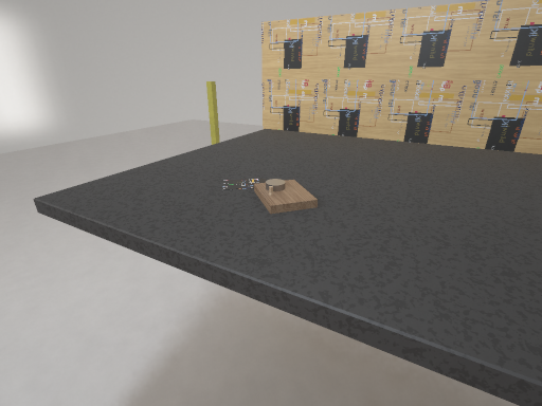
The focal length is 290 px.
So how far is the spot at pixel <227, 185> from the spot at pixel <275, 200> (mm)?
Approx. 142mm.
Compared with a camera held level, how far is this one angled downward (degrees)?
Approx. 24°.
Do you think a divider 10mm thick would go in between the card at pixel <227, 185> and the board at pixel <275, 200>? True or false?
False.
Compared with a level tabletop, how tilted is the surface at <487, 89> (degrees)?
Approx. 90°.
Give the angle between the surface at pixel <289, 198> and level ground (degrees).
Approx. 2°.
